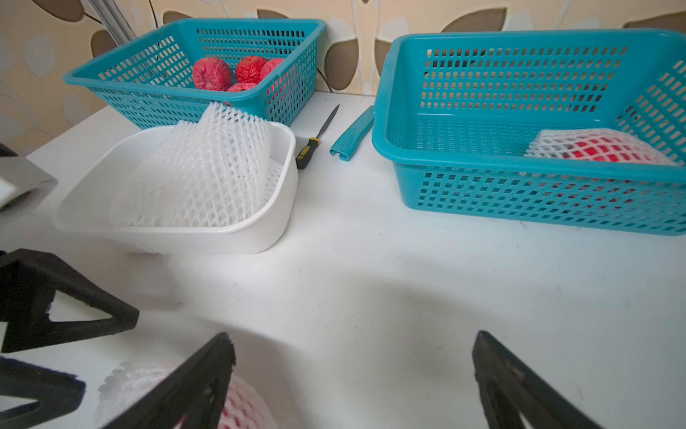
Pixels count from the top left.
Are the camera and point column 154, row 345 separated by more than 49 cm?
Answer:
No.
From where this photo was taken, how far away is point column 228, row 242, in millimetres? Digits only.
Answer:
247
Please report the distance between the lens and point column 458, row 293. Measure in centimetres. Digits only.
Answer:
23.0
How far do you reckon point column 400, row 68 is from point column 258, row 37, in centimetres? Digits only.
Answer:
31.8
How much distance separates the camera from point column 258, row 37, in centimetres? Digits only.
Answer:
47.2
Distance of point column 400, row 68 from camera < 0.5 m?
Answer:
Yes.
